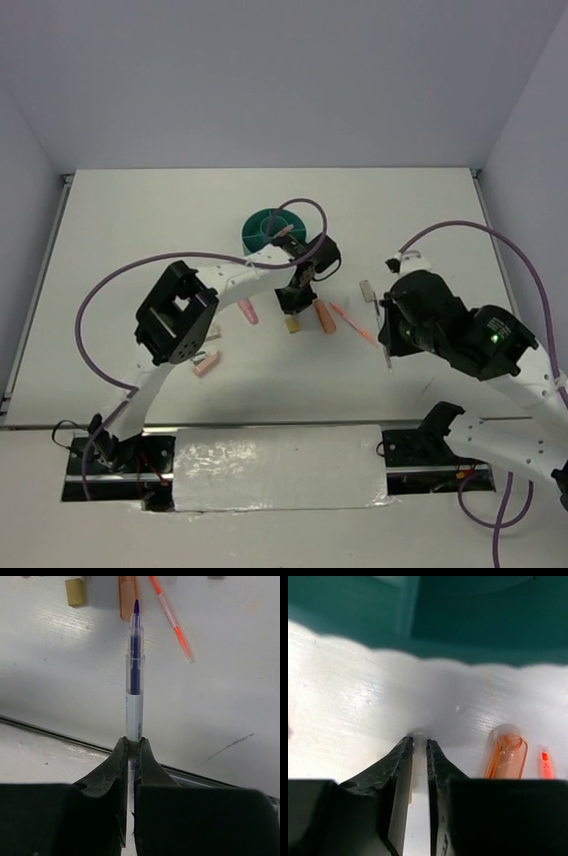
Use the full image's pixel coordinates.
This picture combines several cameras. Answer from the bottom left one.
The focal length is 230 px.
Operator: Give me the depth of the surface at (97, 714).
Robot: Around 35.8 cm.
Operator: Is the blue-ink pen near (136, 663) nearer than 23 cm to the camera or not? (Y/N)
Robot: Y.
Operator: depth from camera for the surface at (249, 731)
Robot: Around 32.9 cm.
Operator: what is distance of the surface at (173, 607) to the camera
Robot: Around 31.1 cm.
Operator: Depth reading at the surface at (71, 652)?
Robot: Around 34.5 cm.
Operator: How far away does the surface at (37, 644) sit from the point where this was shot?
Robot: Around 35.0 cm.
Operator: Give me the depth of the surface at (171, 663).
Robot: Around 32.6 cm.
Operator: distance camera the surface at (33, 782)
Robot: Around 39.5 cm.
